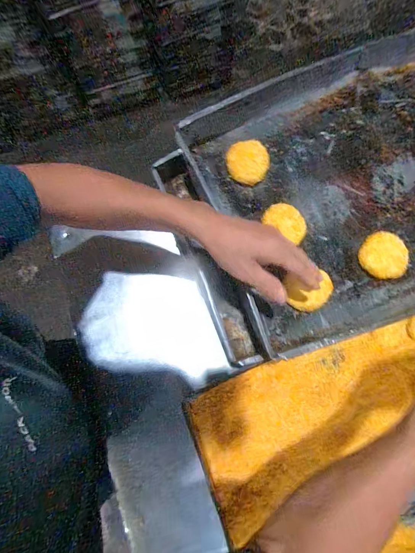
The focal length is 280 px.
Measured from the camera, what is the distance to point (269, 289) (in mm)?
316

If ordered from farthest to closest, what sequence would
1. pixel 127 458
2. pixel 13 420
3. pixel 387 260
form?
1. pixel 127 458
2. pixel 13 420
3. pixel 387 260

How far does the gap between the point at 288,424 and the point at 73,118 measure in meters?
0.555

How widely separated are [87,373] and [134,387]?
0.292 feet

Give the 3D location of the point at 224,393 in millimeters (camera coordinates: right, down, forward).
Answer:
(30, 211, 512)

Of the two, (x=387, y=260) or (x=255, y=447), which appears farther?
(x=255, y=447)

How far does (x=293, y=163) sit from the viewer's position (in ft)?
1.510

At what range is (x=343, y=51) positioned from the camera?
0.428 m

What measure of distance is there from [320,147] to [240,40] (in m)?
0.211

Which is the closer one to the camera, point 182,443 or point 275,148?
point 275,148

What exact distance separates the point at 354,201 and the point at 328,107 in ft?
0.544

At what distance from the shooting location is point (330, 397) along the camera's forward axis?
51.2 centimetres

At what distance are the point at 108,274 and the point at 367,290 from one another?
1.521ft

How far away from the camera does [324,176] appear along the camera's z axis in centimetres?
45.6

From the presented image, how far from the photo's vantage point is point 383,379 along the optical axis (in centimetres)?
51.9

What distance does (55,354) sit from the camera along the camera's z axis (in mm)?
518

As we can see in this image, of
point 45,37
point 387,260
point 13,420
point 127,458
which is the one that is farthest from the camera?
point 127,458

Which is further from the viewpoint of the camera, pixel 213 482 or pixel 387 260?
pixel 213 482

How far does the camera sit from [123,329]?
561 millimetres

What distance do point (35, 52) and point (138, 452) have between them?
22.89 inches

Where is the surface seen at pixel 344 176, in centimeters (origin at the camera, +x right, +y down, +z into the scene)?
(21.8, -16.0, 45.3)

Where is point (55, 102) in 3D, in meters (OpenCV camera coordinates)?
(-0.172, -0.197, 0.321)

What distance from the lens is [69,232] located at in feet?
1.888
